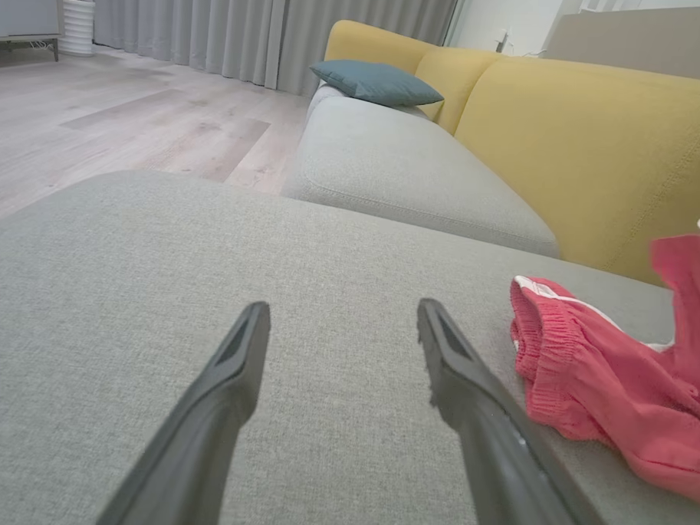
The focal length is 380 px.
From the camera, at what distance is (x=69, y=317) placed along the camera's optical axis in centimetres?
23.1

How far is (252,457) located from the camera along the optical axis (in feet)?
0.62

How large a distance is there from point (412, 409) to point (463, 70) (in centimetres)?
183.9

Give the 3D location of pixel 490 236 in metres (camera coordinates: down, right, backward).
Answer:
(-0.049, 0.265, -0.719)

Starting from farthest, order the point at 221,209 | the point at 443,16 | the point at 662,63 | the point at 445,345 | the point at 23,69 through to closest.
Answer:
the point at 443,16 → the point at 23,69 → the point at 662,63 → the point at 221,209 → the point at 445,345

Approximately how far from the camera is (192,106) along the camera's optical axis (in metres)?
2.23

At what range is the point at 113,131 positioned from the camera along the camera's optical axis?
5.093ft

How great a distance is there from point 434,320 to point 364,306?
21.5 cm

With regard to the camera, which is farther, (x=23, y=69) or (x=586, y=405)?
(x=23, y=69)

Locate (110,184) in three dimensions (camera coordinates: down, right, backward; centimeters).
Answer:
(-8.9, -27.1, -41.6)

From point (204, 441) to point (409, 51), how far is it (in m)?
2.98

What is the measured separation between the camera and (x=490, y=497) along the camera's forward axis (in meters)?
0.06

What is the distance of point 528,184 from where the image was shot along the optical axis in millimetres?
993

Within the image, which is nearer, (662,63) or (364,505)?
(364,505)

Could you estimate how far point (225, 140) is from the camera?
1.83m

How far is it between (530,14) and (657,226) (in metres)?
1.74

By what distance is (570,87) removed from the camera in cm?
95.3

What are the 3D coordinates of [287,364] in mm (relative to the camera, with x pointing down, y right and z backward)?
(66, -41, -240)

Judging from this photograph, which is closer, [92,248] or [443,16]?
[92,248]

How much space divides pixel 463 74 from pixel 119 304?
1822 mm

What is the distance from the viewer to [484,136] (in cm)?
133.8

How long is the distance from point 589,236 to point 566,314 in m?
0.60

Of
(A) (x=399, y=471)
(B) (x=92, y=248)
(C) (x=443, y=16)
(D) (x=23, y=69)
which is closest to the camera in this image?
(A) (x=399, y=471)
